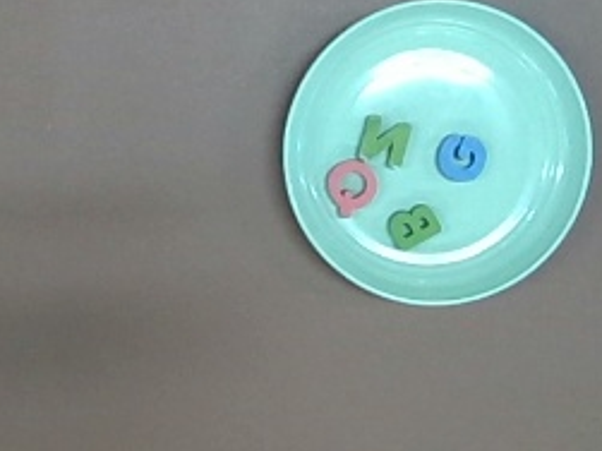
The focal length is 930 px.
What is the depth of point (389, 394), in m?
0.633
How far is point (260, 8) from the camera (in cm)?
61.5
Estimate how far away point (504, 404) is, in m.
0.632
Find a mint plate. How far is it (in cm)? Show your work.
Position in the image: (504, 231)
Edges: (281, 152), (593, 152)
Size in pixels = 593 - 281 = 312 px
True size ~ 20.0 cm
Depth = focal length * true size / size in pixels = 930 * 20.0 / 312 = 59.6 cm
